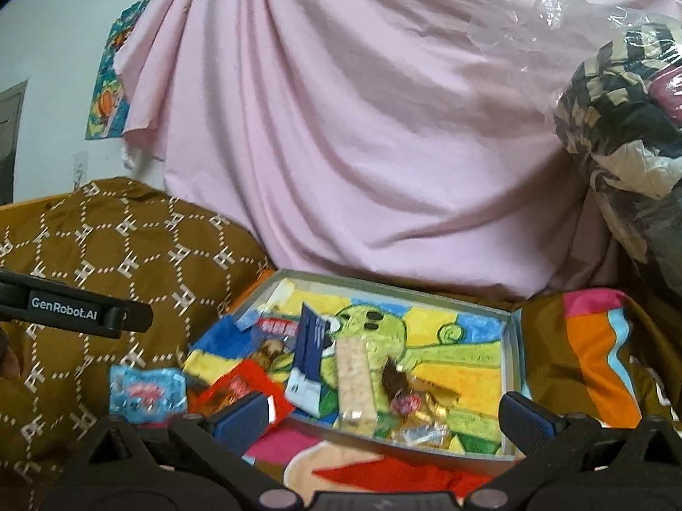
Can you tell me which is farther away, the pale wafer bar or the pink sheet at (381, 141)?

pink sheet

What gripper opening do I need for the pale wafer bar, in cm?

3.4

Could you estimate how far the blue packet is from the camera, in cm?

40.7

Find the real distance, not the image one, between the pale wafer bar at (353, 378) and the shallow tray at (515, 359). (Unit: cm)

19.4

